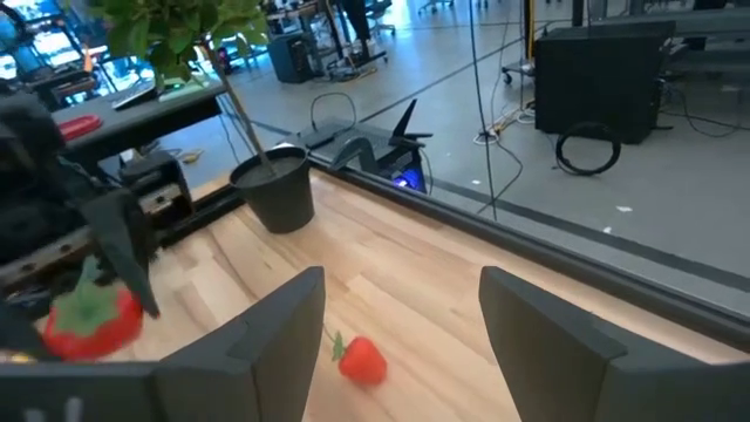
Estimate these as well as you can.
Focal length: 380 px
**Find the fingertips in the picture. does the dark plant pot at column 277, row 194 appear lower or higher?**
The dark plant pot at column 277, row 194 is higher in the picture.

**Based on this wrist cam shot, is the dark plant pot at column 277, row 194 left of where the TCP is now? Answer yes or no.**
yes

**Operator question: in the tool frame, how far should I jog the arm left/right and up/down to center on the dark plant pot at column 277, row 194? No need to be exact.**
To line the gripper up with the dark plant pot at column 277, row 194 in its own frame, it should move 14 cm left and 10 cm down.

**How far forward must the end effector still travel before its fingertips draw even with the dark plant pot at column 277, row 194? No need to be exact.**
The along-axis distance from the fingertips to the dark plant pot at column 277, row 194 works out to 41 cm.

